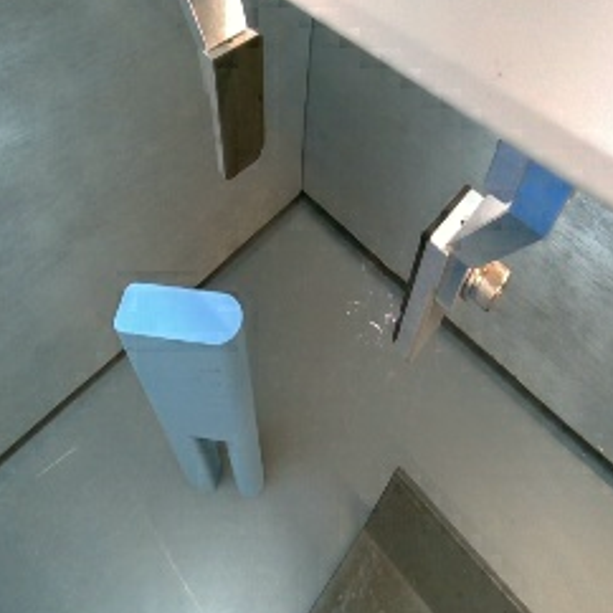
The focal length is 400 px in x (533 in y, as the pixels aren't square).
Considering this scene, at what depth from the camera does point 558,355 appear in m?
0.296

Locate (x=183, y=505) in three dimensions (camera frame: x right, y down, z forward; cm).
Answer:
(-8.6, 10.4, 27.1)

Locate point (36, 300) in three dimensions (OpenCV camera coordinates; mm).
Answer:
(-201, -4, 286)

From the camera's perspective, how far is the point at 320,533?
265mm

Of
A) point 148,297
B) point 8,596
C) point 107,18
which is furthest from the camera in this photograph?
point 107,18

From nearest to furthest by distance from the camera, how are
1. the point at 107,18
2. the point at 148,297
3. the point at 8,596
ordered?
the point at 148,297 → the point at 8,596 → the point at 107,18

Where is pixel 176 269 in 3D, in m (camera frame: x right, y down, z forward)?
(-0.115, -0.024, 0.345)

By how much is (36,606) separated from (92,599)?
0.113 feet

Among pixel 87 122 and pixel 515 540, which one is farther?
pixel 87 122

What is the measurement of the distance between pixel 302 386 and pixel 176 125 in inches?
7.61

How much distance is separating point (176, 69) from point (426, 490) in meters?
0.313

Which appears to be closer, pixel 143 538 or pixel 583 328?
pixel 143 538

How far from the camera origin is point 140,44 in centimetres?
30.3

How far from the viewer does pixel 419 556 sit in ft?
0.795

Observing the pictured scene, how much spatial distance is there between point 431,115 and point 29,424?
0.361 meters

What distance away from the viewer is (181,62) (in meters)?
0.326

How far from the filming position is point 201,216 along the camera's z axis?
0.352 meters

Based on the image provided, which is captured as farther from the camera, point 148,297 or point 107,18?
point 107,18

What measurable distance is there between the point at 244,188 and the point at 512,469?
0.282 meters

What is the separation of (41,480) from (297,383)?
194 mm

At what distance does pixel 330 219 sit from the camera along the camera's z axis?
40.3 centimetres

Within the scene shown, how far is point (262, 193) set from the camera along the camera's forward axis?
15.20 inches

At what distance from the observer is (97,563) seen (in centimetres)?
25.2
